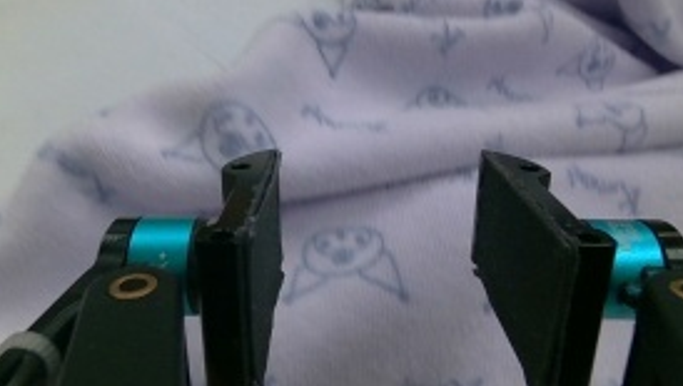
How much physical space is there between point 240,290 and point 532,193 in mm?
48

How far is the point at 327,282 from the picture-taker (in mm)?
160

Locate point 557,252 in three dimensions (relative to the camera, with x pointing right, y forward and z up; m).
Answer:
(0.029, 0.075, -0.008)

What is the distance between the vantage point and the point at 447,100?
213 millimetres

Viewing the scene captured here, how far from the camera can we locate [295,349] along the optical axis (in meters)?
0.144

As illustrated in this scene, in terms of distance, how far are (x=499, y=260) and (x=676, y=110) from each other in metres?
0.144

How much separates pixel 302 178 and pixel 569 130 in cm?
9.6

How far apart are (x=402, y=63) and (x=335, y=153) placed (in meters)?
0.060

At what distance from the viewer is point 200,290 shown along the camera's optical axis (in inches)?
3.03

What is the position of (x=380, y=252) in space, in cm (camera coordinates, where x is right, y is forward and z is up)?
(1.2, 16.7, -1.8)

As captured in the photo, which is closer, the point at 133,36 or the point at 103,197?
the point at 103,197

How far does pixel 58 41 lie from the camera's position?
0.229 meters

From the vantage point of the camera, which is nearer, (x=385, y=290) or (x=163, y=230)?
(x=163, y=230)

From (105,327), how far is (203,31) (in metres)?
0.206

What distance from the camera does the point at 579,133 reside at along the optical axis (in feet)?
0.628

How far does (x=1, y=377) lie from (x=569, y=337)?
0.230 ft

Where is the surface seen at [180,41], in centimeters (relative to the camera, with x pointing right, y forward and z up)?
(-7.2, 23.7, 6.8)

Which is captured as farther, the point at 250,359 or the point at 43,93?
the point at 43,93

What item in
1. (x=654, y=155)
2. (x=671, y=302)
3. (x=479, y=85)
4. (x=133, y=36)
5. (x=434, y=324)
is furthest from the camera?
(x=133, y=36)

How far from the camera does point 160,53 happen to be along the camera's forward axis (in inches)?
9.09

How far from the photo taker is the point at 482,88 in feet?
0.707

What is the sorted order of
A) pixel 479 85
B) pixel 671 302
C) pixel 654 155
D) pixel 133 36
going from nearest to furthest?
pixel 671 302 → pixel 654 155 → pixel 479 85 → pixel 133 36

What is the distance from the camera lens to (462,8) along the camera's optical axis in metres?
0.230
